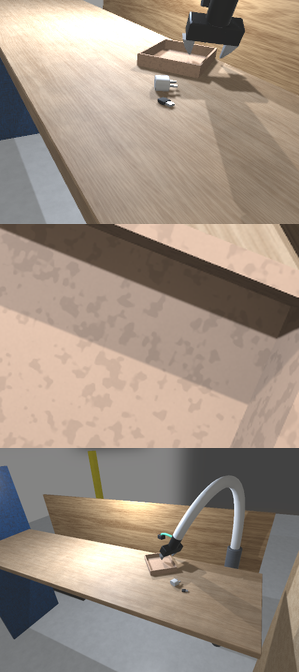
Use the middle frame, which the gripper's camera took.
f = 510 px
The tray at pixel (40, 353) — depth, in cm? 12.4
From where this photo was taken, how far away is the spot at (232, 303), in cm? 12.5
How far off is the spot at (241, 239) from the tray at pixel (40, 353), in cm? 5.6
What depth would a depth sensor at the camera report for the spot at (145, 260), in cm? 12.3
